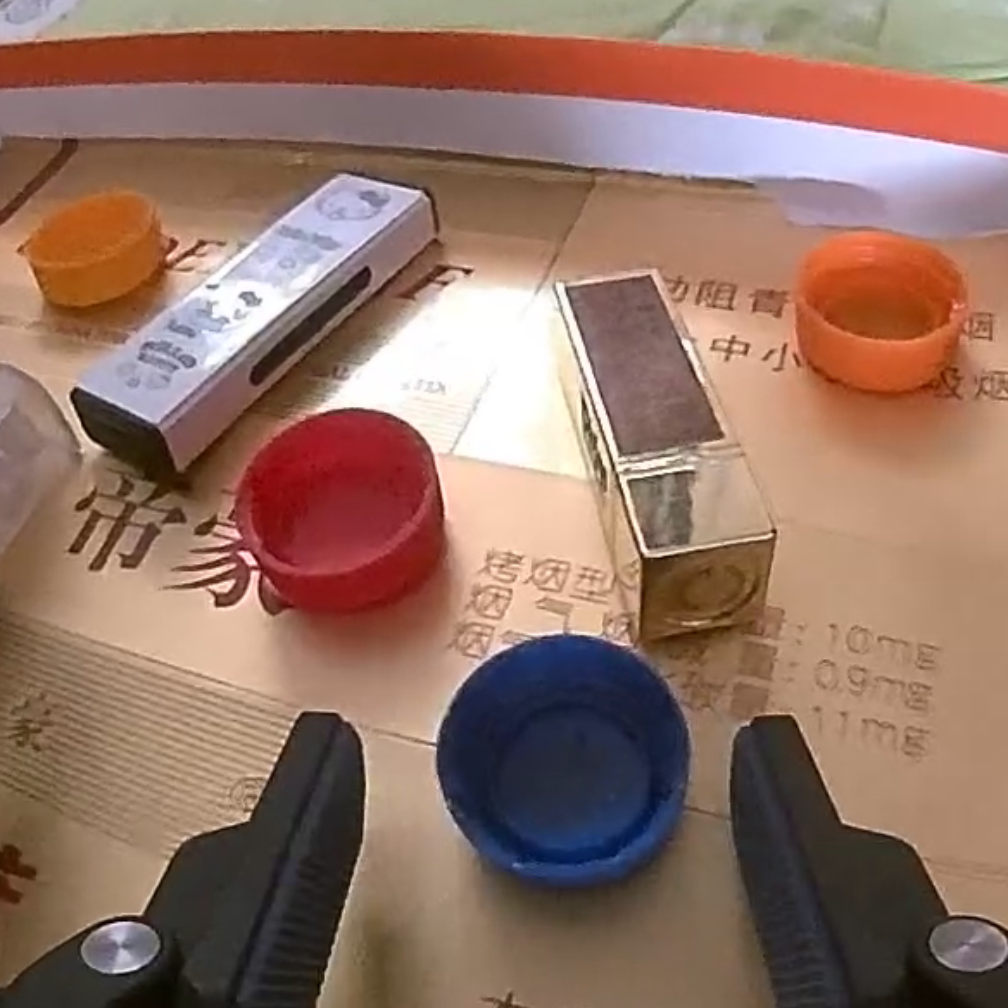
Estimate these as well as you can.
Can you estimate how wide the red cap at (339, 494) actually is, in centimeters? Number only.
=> 3.0
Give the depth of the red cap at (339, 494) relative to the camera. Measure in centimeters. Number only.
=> 16.0
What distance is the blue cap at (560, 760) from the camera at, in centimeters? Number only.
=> 13.1
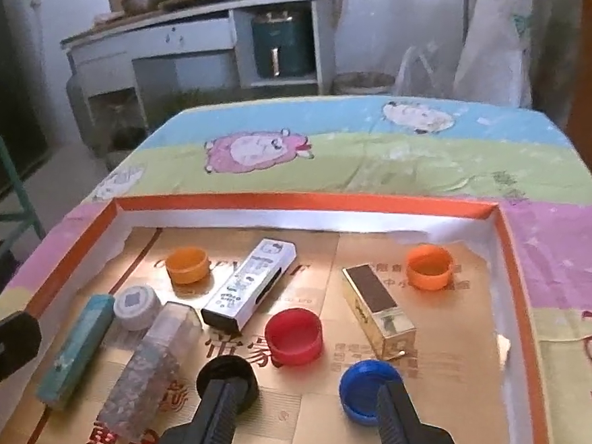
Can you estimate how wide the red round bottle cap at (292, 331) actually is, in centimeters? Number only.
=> 3.0
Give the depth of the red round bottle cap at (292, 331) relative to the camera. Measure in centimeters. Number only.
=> 22.3
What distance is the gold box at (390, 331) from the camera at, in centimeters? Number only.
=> 20.2
